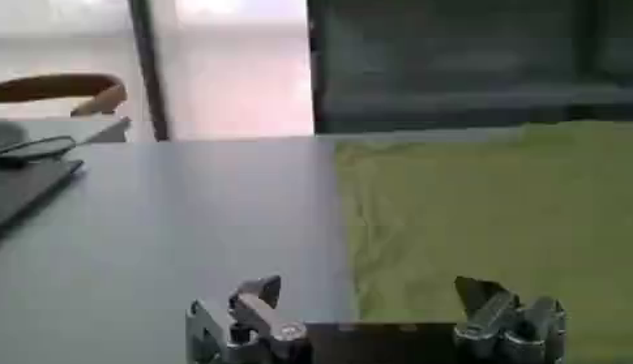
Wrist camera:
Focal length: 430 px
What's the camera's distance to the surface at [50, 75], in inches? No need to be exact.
69
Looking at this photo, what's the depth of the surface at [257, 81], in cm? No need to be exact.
178
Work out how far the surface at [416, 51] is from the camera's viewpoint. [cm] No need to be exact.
150
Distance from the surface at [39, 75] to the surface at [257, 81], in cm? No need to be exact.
91
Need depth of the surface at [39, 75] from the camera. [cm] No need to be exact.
185
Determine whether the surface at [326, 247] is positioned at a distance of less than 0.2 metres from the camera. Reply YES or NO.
NO
